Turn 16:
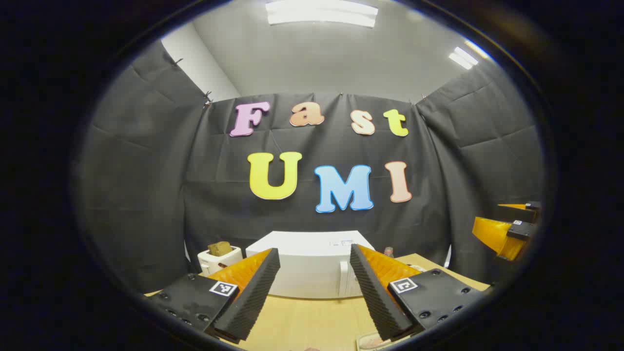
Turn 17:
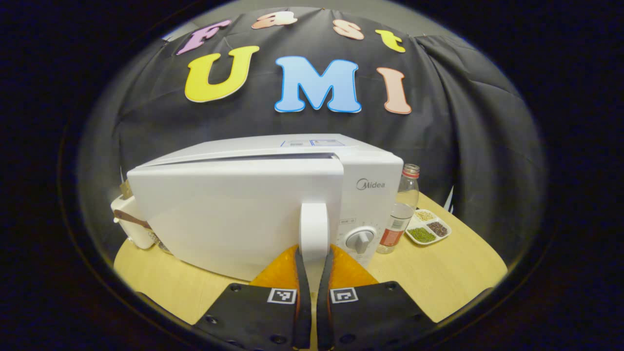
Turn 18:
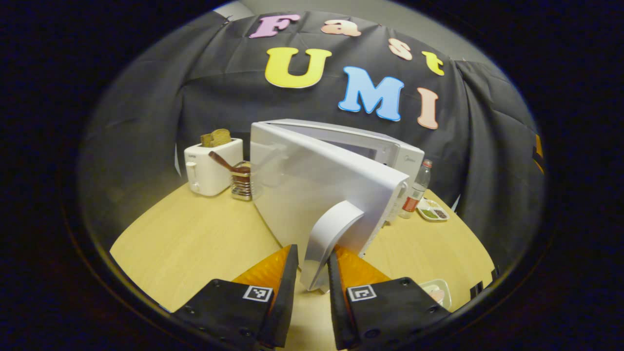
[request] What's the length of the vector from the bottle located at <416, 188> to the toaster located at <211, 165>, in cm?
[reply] 66.8
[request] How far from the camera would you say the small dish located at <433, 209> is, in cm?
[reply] 51.2
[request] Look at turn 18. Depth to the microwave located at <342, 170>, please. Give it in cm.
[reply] 13.1
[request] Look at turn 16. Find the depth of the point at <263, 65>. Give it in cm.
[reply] 181.8
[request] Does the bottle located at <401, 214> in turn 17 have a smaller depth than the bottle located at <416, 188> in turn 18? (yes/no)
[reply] yes
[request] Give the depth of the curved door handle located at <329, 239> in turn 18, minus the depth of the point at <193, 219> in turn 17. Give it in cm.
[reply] -3.7
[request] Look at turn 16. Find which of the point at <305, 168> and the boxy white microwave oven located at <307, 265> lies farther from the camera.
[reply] point at <305, 168>
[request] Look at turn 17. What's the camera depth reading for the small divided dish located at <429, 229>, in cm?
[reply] 34.7
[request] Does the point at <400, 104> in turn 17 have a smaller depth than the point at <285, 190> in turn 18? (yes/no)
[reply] no
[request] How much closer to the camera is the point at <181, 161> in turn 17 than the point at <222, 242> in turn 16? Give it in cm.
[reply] 44.1
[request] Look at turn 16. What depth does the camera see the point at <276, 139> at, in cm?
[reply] 107.5
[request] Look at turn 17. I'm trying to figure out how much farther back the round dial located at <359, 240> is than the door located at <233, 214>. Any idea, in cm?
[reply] 3.9
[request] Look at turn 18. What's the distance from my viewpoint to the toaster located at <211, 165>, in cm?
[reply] 41.5
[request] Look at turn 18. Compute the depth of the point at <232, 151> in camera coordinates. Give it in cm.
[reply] 52.7
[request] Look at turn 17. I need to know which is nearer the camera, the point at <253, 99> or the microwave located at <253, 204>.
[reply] microwave located at <253, 204>
